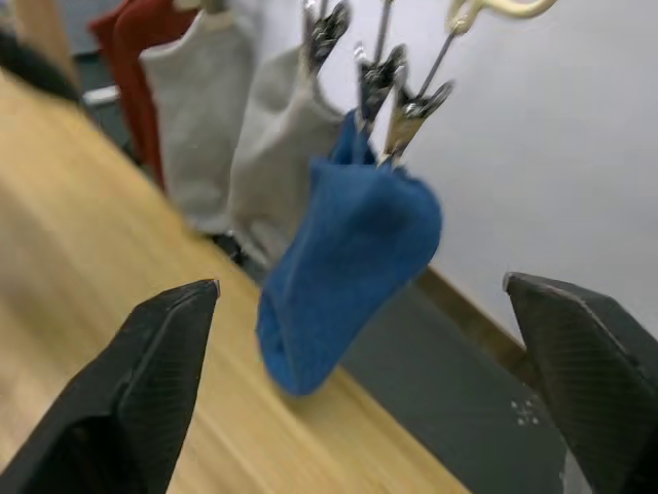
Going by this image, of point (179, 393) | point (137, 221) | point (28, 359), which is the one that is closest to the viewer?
point (179, 393)

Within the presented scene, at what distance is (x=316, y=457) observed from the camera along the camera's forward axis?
306 mm

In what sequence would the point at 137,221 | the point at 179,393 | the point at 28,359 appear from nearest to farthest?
the point at 179,393, the point at 28,359, the point at 137,221

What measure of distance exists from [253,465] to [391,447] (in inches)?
4.34

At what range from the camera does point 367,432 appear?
0.33 meters

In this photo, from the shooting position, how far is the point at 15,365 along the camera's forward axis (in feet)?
0.97

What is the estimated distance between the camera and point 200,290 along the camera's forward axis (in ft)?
0.30

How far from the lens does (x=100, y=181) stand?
1.446ft

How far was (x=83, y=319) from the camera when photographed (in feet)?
1.09

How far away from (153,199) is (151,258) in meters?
0.08

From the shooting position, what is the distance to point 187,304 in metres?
0.08

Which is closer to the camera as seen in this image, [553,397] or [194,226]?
[553,397]

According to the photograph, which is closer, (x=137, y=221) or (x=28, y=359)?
(x=28, y=359)

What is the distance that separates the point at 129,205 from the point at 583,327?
0.44 meters

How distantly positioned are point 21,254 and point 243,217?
20.1cm

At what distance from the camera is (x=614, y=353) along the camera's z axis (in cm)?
6.5

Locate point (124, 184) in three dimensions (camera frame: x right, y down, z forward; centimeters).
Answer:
(-22.8, -6.7, 44.5)

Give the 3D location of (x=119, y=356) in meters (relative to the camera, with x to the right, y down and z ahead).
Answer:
(-0.034, 0.018, 0.065)

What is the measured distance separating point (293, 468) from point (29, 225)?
332 millimetres

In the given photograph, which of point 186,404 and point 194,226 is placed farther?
point 194,226

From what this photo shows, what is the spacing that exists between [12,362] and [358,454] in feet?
0.89

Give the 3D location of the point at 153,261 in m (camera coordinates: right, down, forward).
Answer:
(-0.170, 0.016, 0.386)

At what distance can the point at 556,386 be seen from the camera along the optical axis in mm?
83
